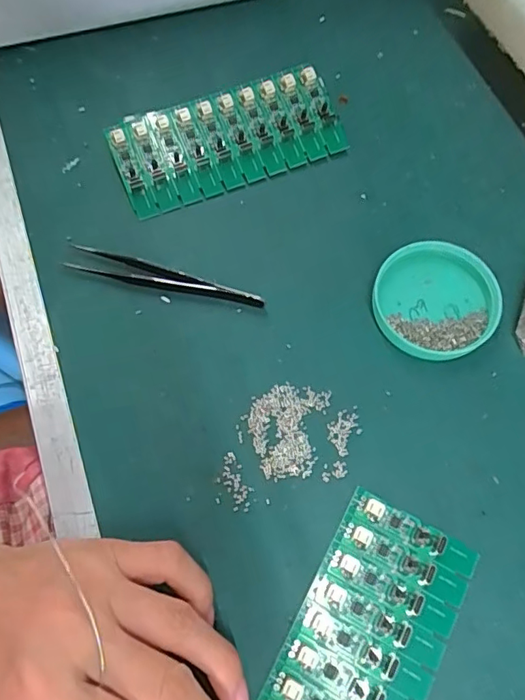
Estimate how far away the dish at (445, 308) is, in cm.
28.1
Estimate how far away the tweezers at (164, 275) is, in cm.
28.9
